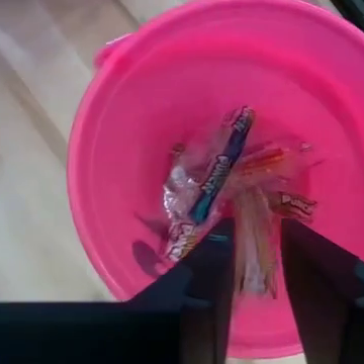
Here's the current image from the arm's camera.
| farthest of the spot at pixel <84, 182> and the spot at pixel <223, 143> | spot at pixel <223, 143> |
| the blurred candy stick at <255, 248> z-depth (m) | 0.205 |
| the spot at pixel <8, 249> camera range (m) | 0.255 |
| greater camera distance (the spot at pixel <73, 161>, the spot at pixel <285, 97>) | spot at pixel <285, 97> |
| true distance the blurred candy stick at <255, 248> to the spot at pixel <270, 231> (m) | 0.018 |
